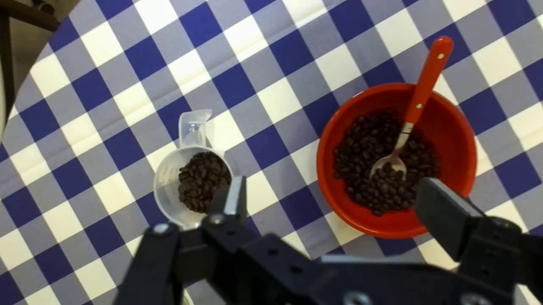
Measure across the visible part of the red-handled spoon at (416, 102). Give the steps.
Actual span ≈ 14.7 cm
Endpoints: (390, 167), (443, 36)
Span in pixels = √((443 − 390)² + (167 − 36)²) = 141 px
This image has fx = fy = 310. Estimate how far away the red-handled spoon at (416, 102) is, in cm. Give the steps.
Depth = focal length × actual span / span in pixels = 310 × 14.7 / 141 = 32.3 cm
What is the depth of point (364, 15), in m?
0.368
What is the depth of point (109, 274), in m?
0.411
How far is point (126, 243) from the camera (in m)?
0.407
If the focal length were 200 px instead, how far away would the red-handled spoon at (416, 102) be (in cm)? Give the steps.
Depth = focal length × actual span / span in pixels = 200 × 14.7 / 141 = 20.9 cm
